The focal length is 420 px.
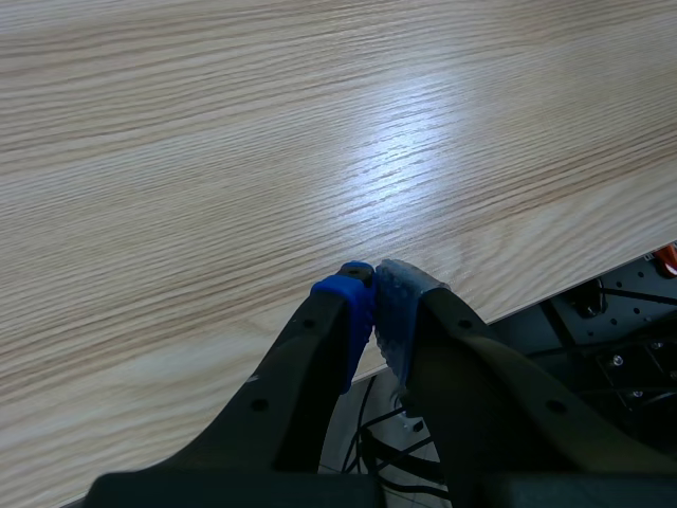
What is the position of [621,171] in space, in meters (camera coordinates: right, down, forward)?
(0.133, -0.043, 0.196)

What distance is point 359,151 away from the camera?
0.183 meters

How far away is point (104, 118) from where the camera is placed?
0.571 ft

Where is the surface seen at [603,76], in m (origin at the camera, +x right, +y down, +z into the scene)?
(0.139, -0.099, 0.219)

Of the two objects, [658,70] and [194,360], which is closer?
[194,360]

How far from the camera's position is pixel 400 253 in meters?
0.166

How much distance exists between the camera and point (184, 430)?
13.5 centimetres

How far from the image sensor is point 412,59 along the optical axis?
0.680 feet

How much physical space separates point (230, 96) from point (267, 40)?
3.9cm

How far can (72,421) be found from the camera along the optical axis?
132mm

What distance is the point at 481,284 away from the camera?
16.5 centimetres

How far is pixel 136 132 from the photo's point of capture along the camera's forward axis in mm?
173

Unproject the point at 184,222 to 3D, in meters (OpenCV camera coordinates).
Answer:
(-0.061, -0.015, 0.161)

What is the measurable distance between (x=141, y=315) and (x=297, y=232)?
64 millimetres

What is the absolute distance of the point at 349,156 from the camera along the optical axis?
0.181 metres

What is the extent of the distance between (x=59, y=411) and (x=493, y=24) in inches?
10.40

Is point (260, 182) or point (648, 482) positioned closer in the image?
point (648, 482)

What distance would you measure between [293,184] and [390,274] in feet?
0.257

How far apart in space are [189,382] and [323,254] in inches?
2.60

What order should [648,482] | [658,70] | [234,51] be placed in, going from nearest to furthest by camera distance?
[648,482] → [234,51] → [658,70]

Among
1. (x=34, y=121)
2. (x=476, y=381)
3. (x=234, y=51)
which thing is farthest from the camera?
(x=234, y=51)

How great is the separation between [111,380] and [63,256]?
50mm

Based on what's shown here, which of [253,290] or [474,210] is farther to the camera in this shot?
[474,210]
